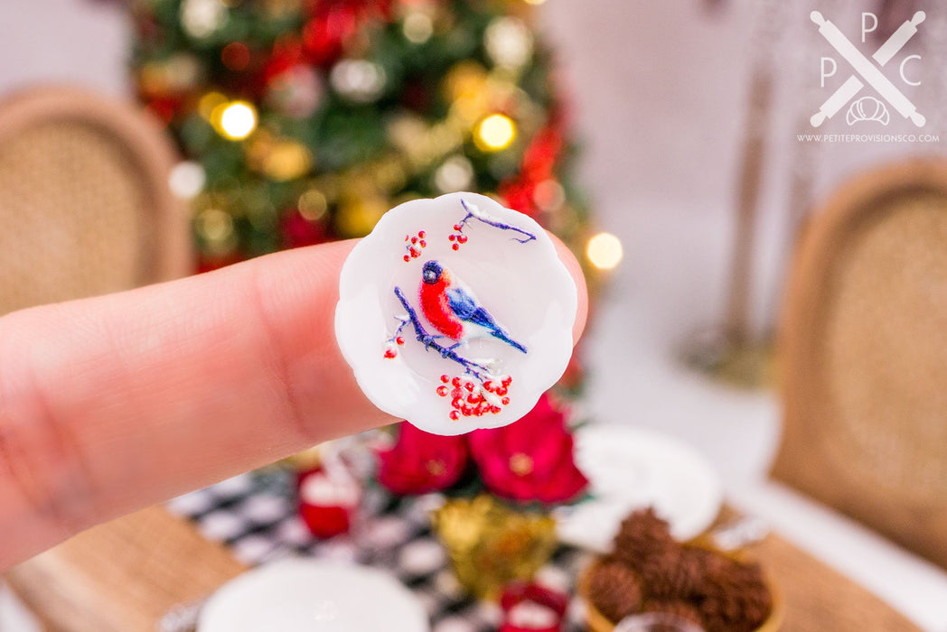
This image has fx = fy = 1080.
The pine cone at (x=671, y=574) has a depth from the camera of 5.1in.
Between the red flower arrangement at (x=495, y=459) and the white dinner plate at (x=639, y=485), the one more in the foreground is the red flower arrangement.
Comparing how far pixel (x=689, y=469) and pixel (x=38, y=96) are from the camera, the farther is pixel (x=38, y=96).
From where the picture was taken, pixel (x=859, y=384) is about 7.6in away.
